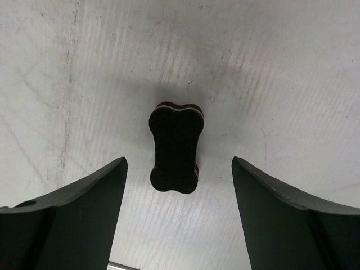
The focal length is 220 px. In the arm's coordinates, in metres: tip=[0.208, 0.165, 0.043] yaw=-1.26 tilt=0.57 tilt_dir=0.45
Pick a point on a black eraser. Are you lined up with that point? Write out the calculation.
Black eraser: pixel (174, 147)
Spot straight below the gripper: (181, 153)
Error right in the image: about -0.005 m
Error up in the image: about 0.005 m
Image right, in the arm's axes = (cos(yaw), sin(yaw)) = (cos(-1.26), sin(-1.26)) = (0.306, -0.952)
Image up, in the arm's axes = (-sin(yaw), cos(yaw)) = (0.952, 0.306)
Move = error right * image right + error up * image up = -0.005 * (0.306, -0.952) + 0.005 * (0.952, 0.306) = (0.003, 0.006) m
New position = tip + move = (0.208, 0.165) + (0.003, 0.006) = (0.211, 0.171) m
Length of the move = sqrt(0.003^2 + 0.006^2) = 0.007 m
Lined up (within 0.02 m)? 0.007 < 0.02, so yes
